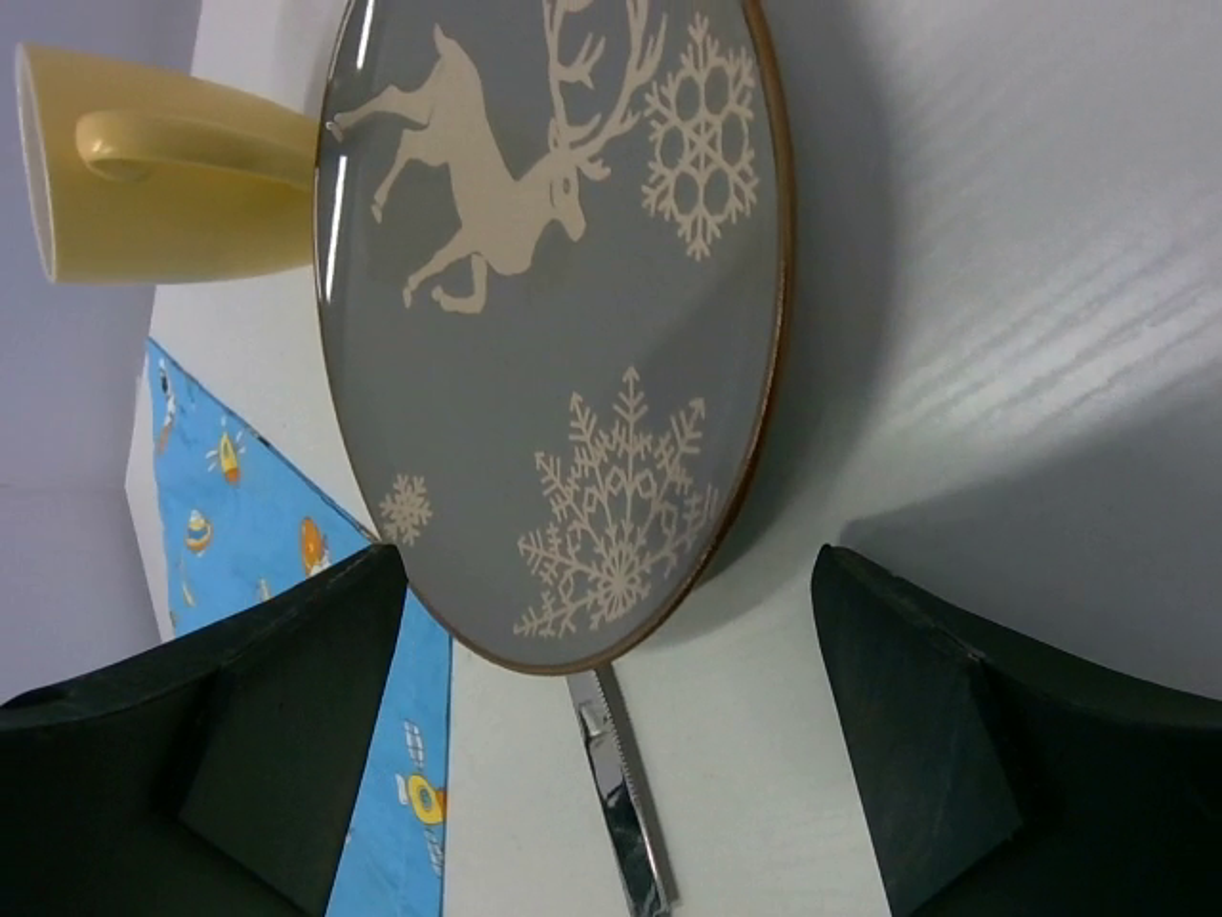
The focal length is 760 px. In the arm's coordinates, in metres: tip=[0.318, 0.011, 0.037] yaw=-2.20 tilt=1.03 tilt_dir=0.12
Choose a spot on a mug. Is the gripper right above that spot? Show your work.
Mug: at (167, 176)
Where the gripper would land: (662, 544)
Gap right in the picture ≈ -0.188 m
Gap up in the picture ≈ 0.097 m
Picture right, in the arm's axes = (cos(yaw), sin(yaw)) = (cos(-2.20), sin(-2.20)) = (-0.589, -0.808)
Picture up, in the arm's axes = (-sin(yaw), cos(yaw)) = (0.808, -0.589)
Move = gap right * picture right + gap up * picture up = -0.188 * (-0.589, -0.808) + 0.097 * (0.808, -0.589) = (0.189, 0.095) m
Goal = tip + move = (0.318, 0.011) + (0.189, 0.095) = (0.507, 0.106) m
Length of the move = sqrt(0.189^2 + 0.095^2) = 0.212 m
Lined up (within 0.02 m)? 0.212 >= 0.02, so no
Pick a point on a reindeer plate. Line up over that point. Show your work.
Reindeer plate: at (554, 214)
Where the gripper would land: (662, 544)
Gap right in the picture ≈ -0.049 m
Gap up in the picture ≈ 0.074 m
Picture right, in the arm's axes = (cos(yaw), sin(yaw)) = (cos(-2.20), sin(-2.20)) = (-0.589, -0.808)
Picture up, in the arm's axes = (-sin(yaw), cos(yaw)) = (0.808, -0.589)
Move = gap right * picture right + gap up * picture up = -0.049 * (-0.589, -0.808) + 0.074 * (0.808, -0.589) = (0.089, -0.004) m
Goal = tip + move = (0.318, 0.011) + (0.089, -0.004) = (0.407, 0.007) m
Length of the move = sqrt(0.089^2 + (-0.004)^2) = 0.089 m
Lined up already (within 0.02 m)? 0.089 >= 0.02, so no
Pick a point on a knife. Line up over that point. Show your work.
Knife: at (600, 707)
Where the gripper would land: (662, 544)
Gap right in the picture ≈ -0.041 m
Gap up in the picture ≈ -0.061 m
Picture right, in the arm's axes = (cos(yaw), sin(yaw)) = (cos(-2.20), sin(-2.20)) = (-0.589, -0.808)
Picture up, in the arm's axes = (-sin(yaw), cos(yaw)) = (0.808, -0.589)
Move = gap right * picture right + gap up * picture up = -0.041 * (-0.589, -0.808) + (-0.061) * (0.808, -0.589) = (-0.025, 0.069) m
Goal = tip + move = (0.318, 0.011) + (-0.025, 0.069) = (0.293, 0.080) m
Length of the move = sqrt((-0.025)^2 + 0.069^2) = 0.073 m
Lined up already (within 0.02 m)? 0.073 >= 0.02, so no
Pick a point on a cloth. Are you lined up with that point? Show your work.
Cloth: at (249, 526)
Where the gripper would land: (662, 544)
Gap right in the picture ≈ -0.390 m
Gap up in the picture ≈ -0.079 m, ignoring height (the point only appears above the landing spot because of the viewpoint)
Picture right, in the arm's axes = (cos(yaw), sin(yaw)) = (cos(-2.20), sin(-2.20)) = (-0.589, -0.808)
Picture up, in the arm's axes = (-sin(yaw), cos(yaw)) = (0.808, -0.589)
Move = gap right * picture right + gap up * picture up = -0.390 * (-0.589, -0.808) + (-0.079) * (0.808, -0.589) = (0.166, 0.362) m
Goal = tip + move = (0.318, 0.011) + (0.166, 0.362) = (0.484, 0.373) m
Length of the move = sqrt(0.166^2 + 0.362^2) = 0.398 m
Lined up (within 0.02 m)? 0.398 >= 0.02, so no
